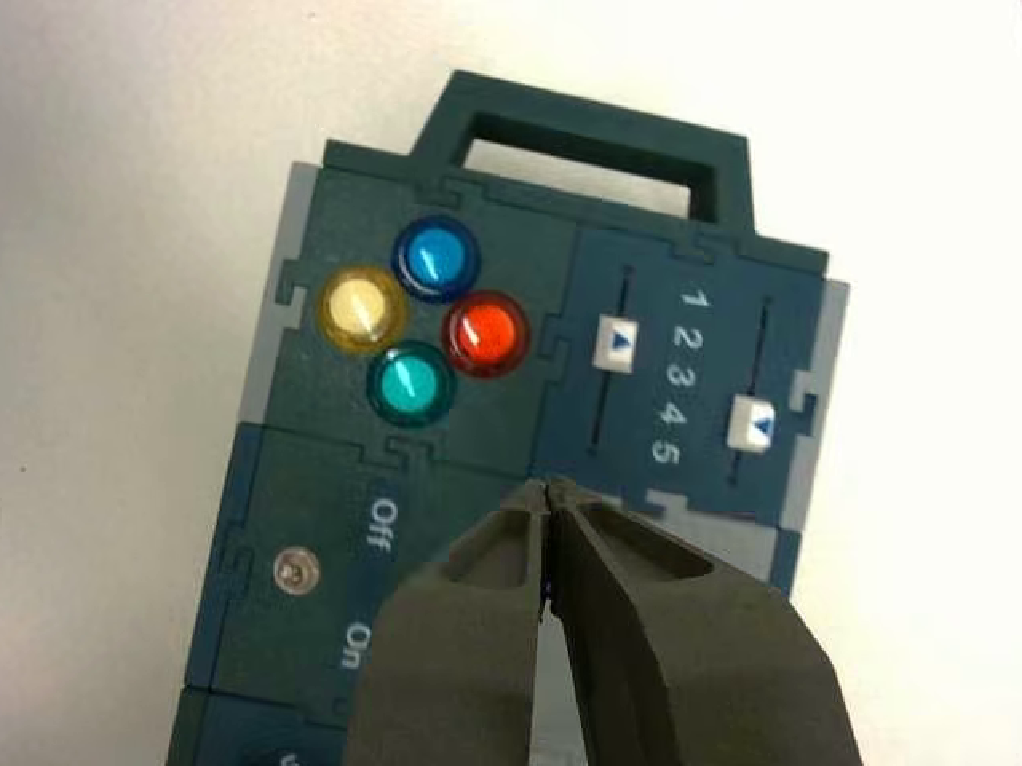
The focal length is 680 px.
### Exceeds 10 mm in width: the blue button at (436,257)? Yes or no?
yes

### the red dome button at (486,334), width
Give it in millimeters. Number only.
31

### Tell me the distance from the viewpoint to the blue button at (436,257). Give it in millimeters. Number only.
244

